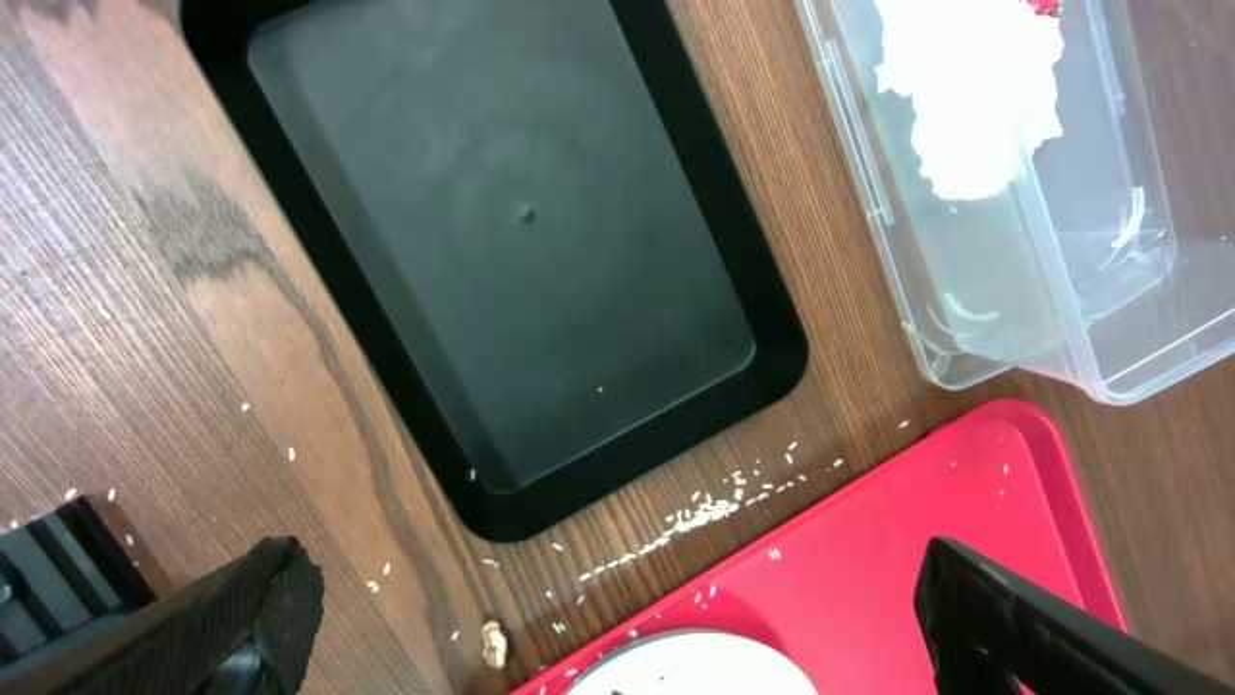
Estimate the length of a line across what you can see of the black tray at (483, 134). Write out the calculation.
Actual size ≈ 20.7 cm
Edge pixels: (328, 285), (696, 81)
Size in the image = sqrt((696 - 328)^2 + (285 - 81)^2) = 421 px
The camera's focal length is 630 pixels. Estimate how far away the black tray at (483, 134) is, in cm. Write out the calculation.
Distance from the camera = focal length * actual size / size in the image = 630 * 20.7 / 421 = 31.0 cm
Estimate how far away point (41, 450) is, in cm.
28.1
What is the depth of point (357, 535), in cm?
31.5
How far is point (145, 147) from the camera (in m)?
0.275
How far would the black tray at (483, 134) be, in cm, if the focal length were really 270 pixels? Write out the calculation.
Distance from the camera = focal length * actual size / size in the image = 270 * 20.7 / 421 = 13.3 cm
